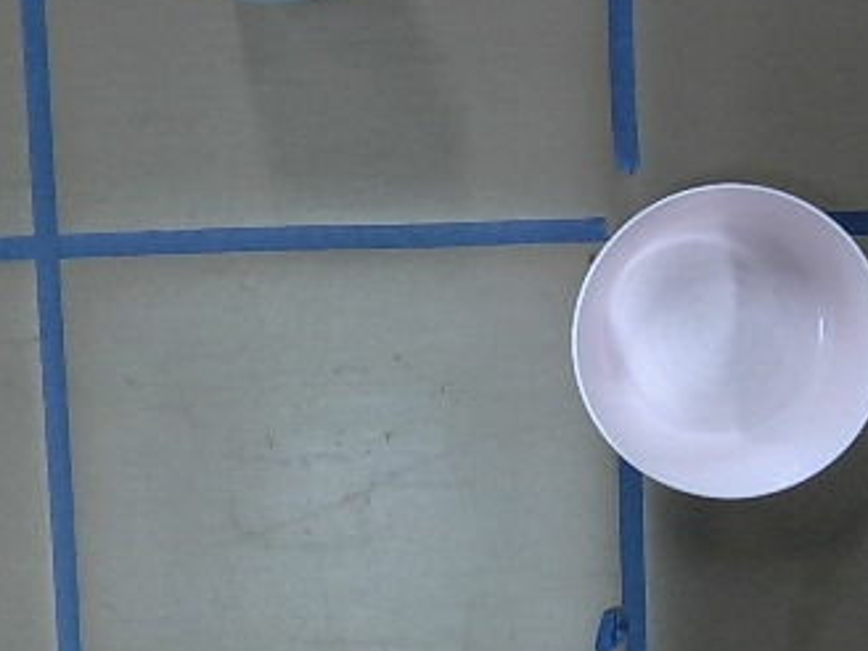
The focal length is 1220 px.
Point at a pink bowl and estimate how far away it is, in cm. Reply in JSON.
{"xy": [731, 337], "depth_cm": 50.7}
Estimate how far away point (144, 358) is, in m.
0.51
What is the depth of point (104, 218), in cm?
50.9
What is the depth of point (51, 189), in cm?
50.8
